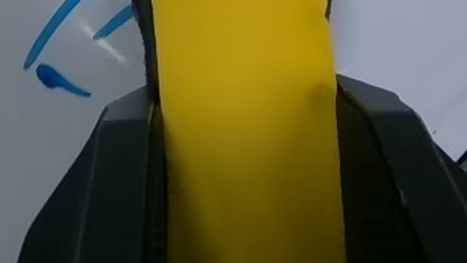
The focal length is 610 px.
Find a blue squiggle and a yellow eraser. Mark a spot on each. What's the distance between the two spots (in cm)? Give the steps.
Blue squiggle: at (57, 14), depth ≈ 11.8 cm
Yellow eraser: at (238, 144), depth ≈ 9.0 cm
Gap across the image ≈ 3.9 cm
Depth gap = 11.8 − 9.0 = 2.8 cm
Straight-line distance = √(gap across the image² + depth gap²) = √(3.9² + 2.8²) = 4.8 cm
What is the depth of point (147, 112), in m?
0.086
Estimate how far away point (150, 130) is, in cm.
8.1
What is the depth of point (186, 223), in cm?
8.8
